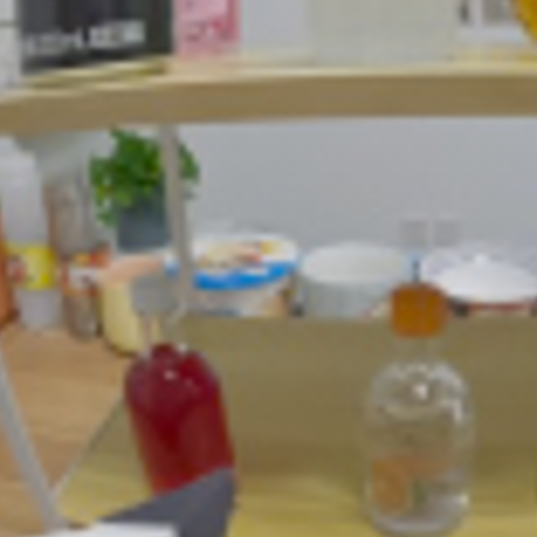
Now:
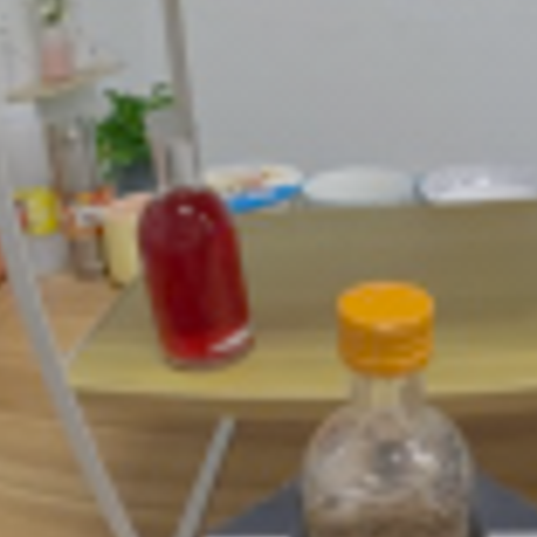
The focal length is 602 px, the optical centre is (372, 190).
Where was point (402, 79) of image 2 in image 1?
[409, 127]
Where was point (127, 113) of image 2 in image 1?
[130, 153]
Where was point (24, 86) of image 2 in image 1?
hidden
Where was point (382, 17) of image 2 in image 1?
hidden
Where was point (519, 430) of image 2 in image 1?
hidden
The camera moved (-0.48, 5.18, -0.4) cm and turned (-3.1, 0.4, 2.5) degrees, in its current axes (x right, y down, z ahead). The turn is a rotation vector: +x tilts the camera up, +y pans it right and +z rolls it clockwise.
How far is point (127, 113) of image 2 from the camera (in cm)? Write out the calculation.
Match in image 1: (130, 153)
Lens distortion: too large to triangulate
Depth ≈ 135.6 cm
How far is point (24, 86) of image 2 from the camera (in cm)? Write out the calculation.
Match in image 1: hidden, so can't triangulate
Depth ≈ 125.1 cm
